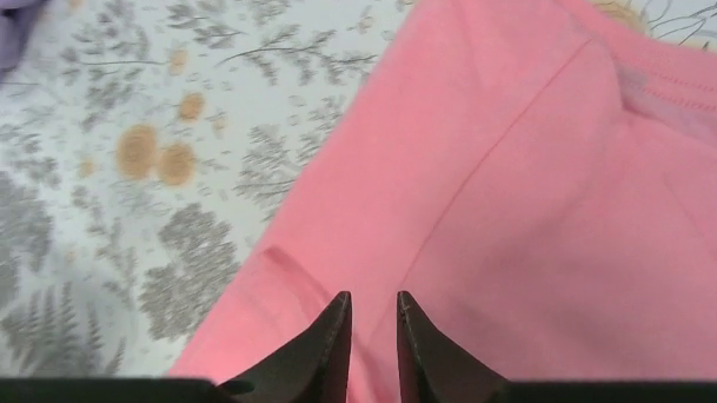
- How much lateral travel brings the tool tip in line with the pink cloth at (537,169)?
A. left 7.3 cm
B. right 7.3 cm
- B. right 7.3 cm
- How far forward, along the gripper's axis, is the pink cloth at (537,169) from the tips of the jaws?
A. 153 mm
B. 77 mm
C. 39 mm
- B. 77 mm
